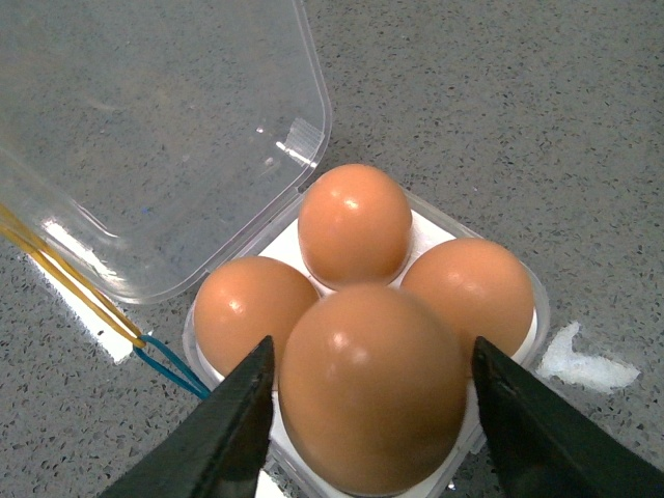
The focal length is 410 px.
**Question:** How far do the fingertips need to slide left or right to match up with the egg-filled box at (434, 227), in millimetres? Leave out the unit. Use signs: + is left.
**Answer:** -27

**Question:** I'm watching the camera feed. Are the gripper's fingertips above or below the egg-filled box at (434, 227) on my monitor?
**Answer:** below

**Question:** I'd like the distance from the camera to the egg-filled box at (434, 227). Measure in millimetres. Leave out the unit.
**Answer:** 142

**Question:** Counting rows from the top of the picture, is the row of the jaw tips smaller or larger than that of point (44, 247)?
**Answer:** larger

